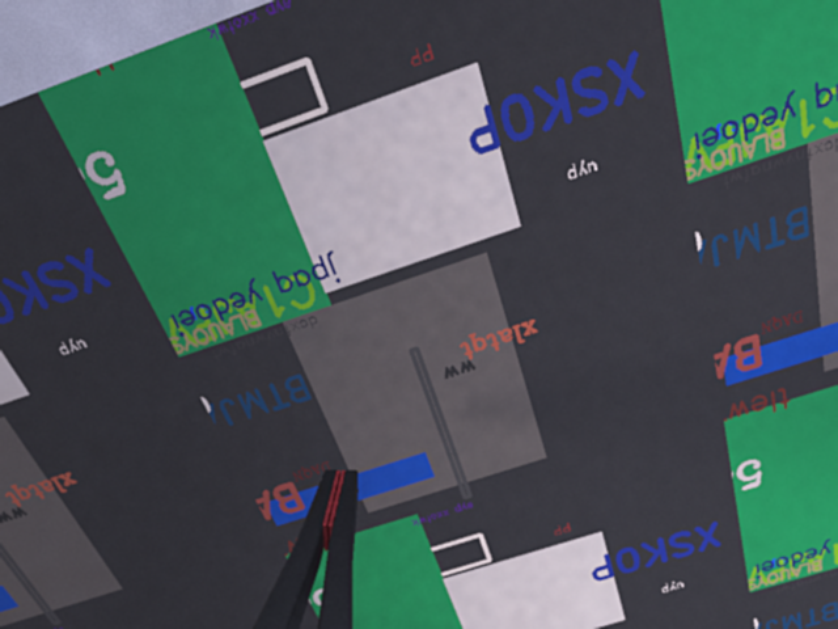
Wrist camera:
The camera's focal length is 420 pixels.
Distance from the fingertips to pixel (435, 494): 0.068 m.
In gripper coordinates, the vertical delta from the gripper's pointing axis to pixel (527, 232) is 0.075 m up.
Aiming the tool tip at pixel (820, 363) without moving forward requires 0.198 m right and 0.019 m up.
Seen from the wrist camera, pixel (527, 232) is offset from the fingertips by 0.067 m right.
